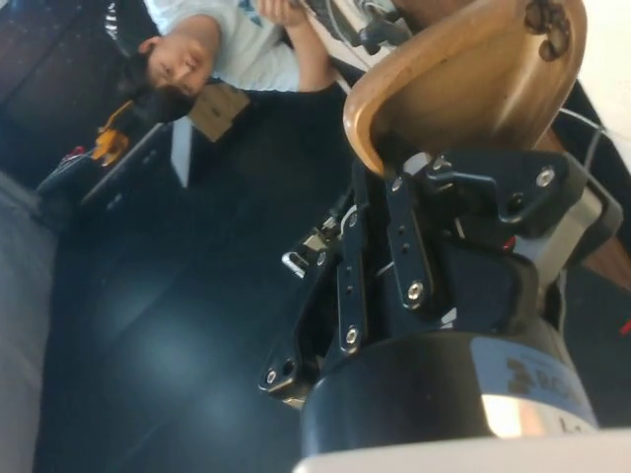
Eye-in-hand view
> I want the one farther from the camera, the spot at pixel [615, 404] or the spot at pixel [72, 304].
spot at pixel [72, 304]
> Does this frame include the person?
Yes.
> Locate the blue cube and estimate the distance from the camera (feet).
Not visible.
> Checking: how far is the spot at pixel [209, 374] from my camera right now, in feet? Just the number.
7
